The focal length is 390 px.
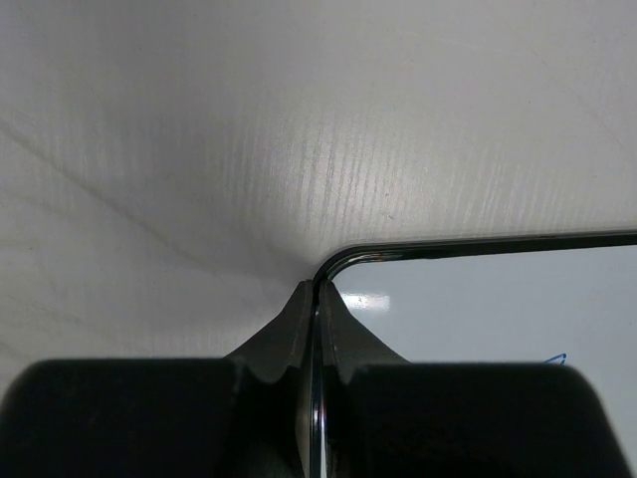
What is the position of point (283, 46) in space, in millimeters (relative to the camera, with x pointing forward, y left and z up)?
(130, 12, 67)

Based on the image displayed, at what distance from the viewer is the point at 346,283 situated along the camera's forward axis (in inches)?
6.28

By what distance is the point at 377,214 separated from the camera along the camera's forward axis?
0.504 feet

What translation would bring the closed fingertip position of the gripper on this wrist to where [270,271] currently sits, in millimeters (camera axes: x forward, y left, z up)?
(3, 18, 7)

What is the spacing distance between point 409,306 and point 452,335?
28mm

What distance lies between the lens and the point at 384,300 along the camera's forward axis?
16.5 cm

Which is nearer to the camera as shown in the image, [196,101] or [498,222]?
[196,101]

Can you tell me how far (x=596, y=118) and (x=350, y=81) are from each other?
0.11 meters

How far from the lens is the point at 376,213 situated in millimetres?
153

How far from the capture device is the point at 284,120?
13.7 cm

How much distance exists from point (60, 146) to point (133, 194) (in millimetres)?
26

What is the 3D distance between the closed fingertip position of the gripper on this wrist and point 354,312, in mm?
24

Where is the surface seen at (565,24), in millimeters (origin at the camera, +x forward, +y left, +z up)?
(146, -93, 83)

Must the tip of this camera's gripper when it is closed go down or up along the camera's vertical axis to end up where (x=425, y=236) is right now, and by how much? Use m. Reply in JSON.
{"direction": "up", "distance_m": 0.021}

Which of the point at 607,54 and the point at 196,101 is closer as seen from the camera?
the point at 196,101

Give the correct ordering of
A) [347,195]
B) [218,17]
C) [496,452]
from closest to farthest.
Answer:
[496,452]
[218,17]
[347,195]

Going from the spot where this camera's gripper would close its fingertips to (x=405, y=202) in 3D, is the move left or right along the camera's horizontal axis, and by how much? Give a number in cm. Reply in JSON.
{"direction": "right", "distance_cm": 3.5}

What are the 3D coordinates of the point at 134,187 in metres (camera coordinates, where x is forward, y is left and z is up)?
(0.134, 0.064, 0.020)

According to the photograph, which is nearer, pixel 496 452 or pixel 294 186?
pixel 496 452

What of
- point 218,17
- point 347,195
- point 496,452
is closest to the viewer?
point 496,452

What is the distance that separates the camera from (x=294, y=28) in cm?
12.9

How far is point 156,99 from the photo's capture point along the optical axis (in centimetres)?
12.8

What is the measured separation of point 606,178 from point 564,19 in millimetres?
69

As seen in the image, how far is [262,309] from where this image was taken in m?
0.16

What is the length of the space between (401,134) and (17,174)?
0.13 m

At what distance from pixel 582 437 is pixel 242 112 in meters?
0.13

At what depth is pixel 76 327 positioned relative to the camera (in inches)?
5.67
